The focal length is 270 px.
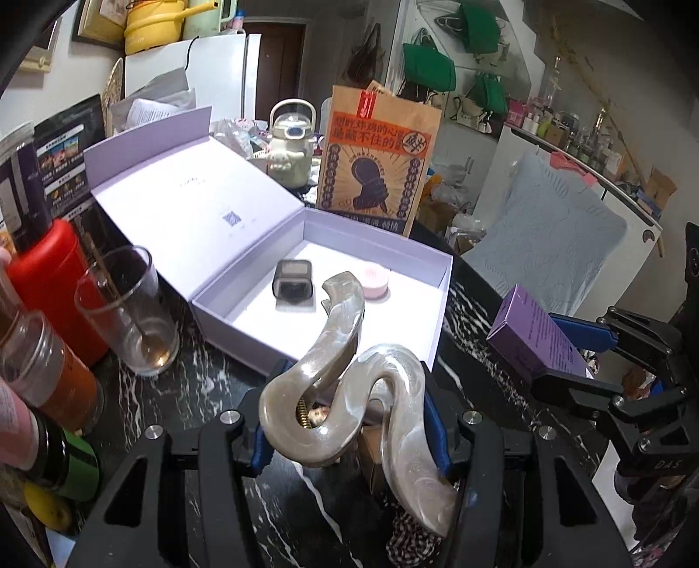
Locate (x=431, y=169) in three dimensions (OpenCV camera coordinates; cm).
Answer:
(66.2, -100.7, 190.6)

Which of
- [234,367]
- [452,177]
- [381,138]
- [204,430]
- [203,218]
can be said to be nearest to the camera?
[204,430]

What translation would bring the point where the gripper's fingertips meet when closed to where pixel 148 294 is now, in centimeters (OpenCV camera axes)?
(-16.4, -3.6, 4.5)

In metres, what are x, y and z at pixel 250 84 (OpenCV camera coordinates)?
(-0.362, -0.777, 0.710)

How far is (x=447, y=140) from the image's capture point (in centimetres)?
197.0

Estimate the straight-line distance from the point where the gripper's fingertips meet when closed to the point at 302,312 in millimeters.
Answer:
181

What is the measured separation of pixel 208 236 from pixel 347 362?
236 millimetres

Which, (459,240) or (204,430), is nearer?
(204,430)

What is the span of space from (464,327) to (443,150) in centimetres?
227.4

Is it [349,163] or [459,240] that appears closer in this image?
[349,163]

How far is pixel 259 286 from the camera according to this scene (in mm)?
320

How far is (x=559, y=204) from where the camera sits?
619mm

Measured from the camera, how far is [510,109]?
1.17 meters

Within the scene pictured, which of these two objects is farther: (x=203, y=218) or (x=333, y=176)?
(x=333, y=176)

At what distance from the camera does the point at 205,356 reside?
0.802 ft

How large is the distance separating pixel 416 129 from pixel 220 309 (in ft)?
1.07

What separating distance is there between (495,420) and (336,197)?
35.4cm

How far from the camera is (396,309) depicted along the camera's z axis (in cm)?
32.4

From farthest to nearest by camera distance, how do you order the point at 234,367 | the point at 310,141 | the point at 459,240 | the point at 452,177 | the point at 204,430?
1. the point at 452,177
2. the point at 459,240
3. the point at 310,141
4. the point at 234,367
5. the point at 204,430

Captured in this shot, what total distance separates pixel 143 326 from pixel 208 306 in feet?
0.24

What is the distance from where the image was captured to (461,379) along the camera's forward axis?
10.45 inches

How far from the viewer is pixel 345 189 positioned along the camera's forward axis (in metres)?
0.36

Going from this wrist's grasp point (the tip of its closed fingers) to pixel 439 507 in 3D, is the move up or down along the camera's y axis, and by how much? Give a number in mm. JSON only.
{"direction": "down", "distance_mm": 27}

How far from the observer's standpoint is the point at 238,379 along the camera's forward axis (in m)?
0.23

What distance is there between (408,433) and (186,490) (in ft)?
0.67

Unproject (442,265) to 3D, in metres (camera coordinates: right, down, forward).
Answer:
(0.125, -0.040, 0.341)

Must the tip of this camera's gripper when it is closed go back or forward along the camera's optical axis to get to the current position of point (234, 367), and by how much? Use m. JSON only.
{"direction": "forward", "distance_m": 0.113}
